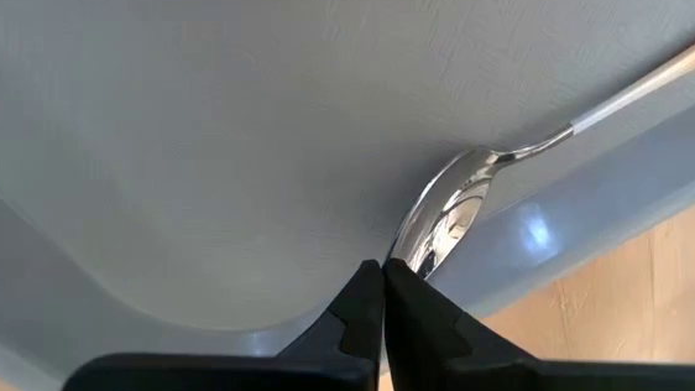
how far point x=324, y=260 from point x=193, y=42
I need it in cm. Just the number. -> 7.3
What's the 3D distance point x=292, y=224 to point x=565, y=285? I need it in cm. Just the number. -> 12.4
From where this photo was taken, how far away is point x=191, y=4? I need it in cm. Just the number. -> 9.1
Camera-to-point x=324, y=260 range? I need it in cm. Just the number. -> 13.0
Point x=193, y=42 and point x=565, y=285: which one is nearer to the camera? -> point x=193, y=42
